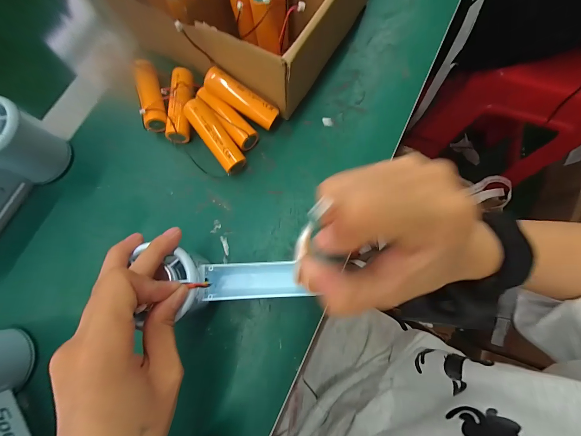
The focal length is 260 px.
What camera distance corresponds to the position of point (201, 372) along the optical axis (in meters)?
0.214

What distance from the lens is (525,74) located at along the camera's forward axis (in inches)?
19.76

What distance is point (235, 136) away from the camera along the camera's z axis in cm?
24.7

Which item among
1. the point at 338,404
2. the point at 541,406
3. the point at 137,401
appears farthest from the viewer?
the point at 338,404

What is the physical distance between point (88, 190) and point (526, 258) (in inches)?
13.97

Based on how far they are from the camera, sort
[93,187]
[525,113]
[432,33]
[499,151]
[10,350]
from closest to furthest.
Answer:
1. [10,350]
2. [93,187]
3. [432,33]
4. [525,113]
5. [499,151]

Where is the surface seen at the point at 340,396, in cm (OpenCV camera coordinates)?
(6.4, 22.8, 33.6)

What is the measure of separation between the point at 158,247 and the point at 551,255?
277 mm

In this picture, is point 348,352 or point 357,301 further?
point 348,352

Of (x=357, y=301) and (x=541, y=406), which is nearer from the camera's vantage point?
(x=357, y=301)

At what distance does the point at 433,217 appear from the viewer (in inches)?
3.81

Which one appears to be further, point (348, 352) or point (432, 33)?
point (348, 352)

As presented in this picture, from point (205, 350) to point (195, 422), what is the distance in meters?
0.051

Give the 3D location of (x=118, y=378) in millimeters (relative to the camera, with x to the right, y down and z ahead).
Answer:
(-78, 73, 119)

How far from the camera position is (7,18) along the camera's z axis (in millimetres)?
454

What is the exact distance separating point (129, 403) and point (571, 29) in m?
0.744

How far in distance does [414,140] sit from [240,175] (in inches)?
24.34

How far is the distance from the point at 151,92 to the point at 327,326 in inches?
15.01

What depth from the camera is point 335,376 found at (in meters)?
0.375

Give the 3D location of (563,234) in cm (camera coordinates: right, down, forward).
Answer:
(19.8, 1.2, 19.0)

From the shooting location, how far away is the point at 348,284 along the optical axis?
117mm

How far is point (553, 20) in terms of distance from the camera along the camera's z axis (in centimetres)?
44.1

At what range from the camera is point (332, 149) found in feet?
0.852
